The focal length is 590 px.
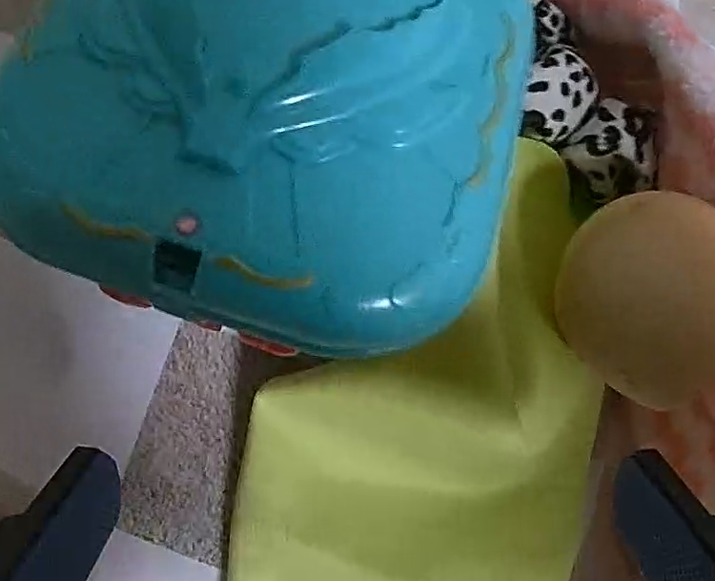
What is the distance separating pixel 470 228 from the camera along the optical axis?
80 millimetres

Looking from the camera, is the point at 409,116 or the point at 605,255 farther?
the point at 605,255

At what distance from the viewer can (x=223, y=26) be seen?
7.5 centimetres

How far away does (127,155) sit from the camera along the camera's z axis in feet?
0.23

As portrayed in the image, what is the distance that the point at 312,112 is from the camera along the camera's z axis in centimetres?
7.5

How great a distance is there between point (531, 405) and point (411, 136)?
0.288ft

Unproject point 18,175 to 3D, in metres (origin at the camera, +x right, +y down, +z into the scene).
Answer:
(-0.046, -0.016, 0.069)

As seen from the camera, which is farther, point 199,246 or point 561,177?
point 561,177

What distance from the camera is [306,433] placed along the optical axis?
5.59 inches

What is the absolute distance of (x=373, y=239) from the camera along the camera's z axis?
7.6cm

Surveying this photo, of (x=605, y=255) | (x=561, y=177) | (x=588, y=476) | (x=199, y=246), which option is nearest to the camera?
(x=199, y=246)

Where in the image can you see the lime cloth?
(403, 518)

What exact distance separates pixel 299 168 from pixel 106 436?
0.11m

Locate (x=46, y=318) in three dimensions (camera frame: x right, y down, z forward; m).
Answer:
(-0.086, 0.008, 0.146)

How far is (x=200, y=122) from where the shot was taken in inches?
2.87

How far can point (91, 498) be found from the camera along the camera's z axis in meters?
0.09

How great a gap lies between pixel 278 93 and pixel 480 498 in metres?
0.12

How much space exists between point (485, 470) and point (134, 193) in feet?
0.38
